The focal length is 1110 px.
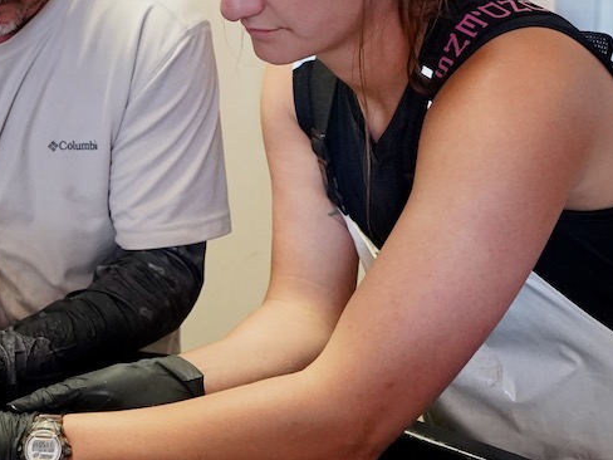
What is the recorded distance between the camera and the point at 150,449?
1.23 m

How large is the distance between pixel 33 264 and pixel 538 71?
0.94 m

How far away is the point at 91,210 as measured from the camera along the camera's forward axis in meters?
1.83

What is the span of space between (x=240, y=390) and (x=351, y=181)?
389 mm

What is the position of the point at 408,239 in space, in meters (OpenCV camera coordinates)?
(0.10, 0.01, 1.23)

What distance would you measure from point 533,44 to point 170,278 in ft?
2.44

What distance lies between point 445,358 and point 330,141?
429 millimetres

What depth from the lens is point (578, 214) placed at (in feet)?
4.50

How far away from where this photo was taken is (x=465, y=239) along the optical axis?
1.21 m

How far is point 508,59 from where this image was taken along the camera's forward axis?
1254 mm

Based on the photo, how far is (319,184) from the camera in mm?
1686

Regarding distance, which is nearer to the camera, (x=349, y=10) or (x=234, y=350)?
(x=349, y=10)

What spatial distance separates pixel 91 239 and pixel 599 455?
83 centimetres

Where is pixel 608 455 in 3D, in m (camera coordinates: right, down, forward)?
(0.37, 0.28, 1.52)

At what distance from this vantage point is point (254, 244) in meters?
3.05

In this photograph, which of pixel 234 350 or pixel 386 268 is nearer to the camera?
pixel 386 268

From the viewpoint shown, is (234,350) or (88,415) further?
(234,350)

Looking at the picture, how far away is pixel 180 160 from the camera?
71.8 inches

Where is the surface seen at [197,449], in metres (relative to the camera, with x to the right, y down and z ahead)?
(-0.12, 0.24, 1.24)

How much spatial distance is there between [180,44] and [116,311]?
46cm

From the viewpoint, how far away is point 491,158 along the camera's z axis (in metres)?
1.21
